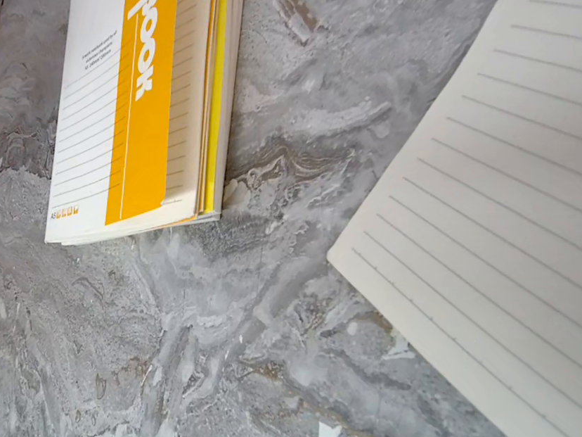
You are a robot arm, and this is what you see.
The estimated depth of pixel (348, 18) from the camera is 259 millimeters.
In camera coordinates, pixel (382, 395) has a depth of 201 millimeters.
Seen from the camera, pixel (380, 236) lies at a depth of 218 millimeters.
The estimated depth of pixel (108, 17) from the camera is 323 millimeters.
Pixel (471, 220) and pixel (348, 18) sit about 114 millimeters from each other.
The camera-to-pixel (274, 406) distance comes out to 225 millimeters.
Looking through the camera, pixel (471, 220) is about 202 millimeters away.
